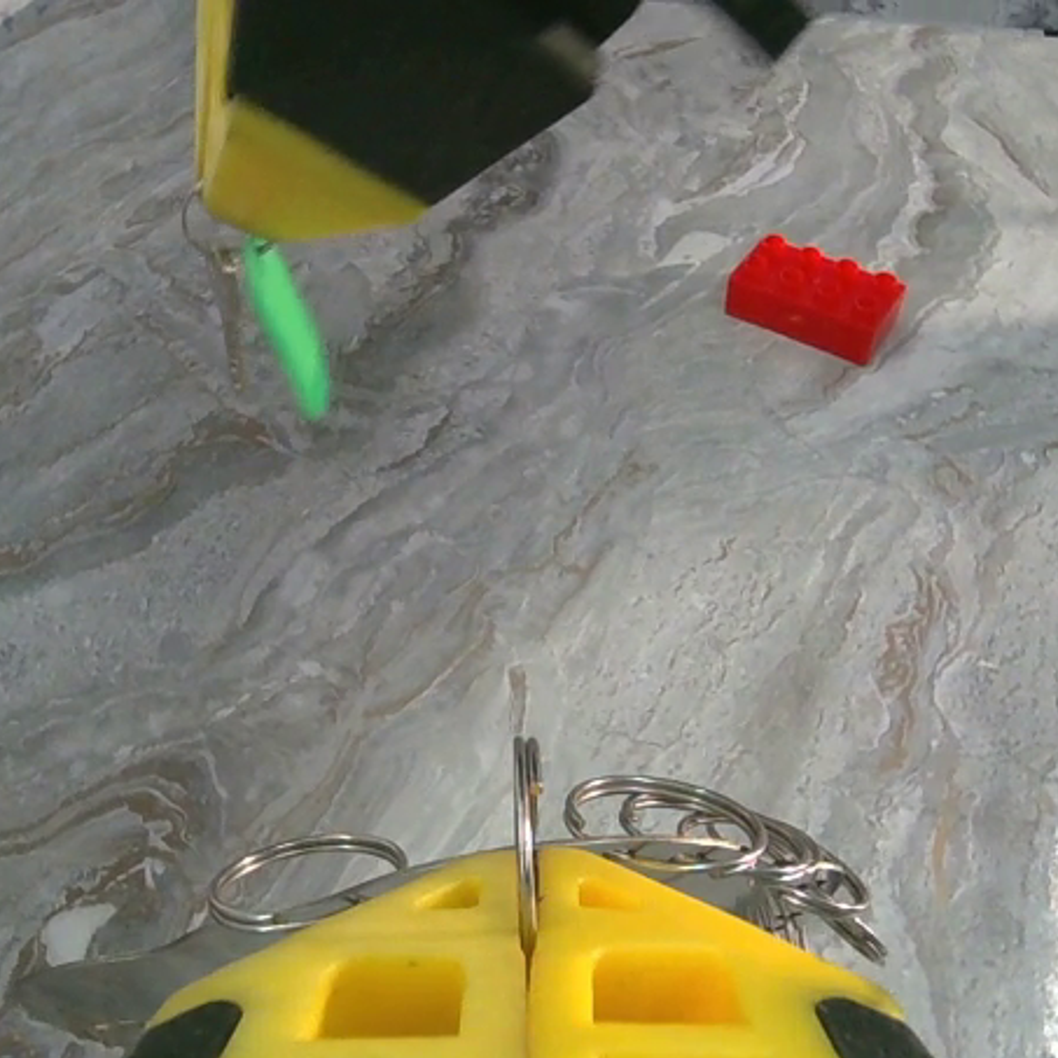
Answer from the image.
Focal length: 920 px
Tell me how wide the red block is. 35 mm.
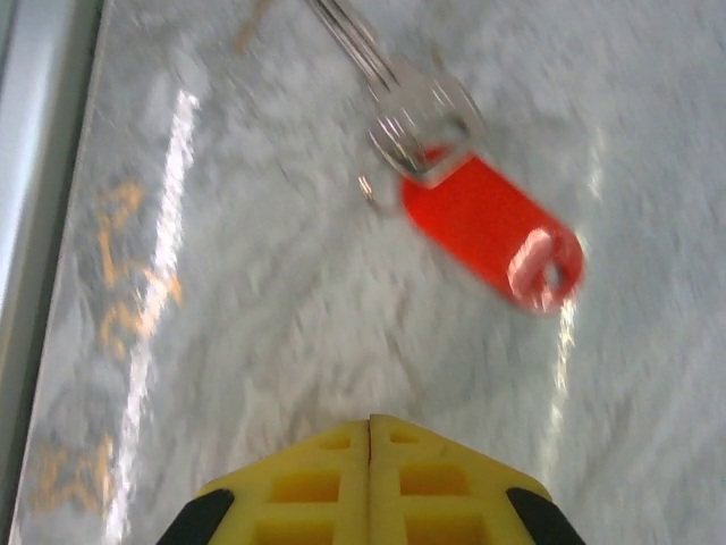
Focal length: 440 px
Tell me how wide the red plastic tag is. 21 mm.
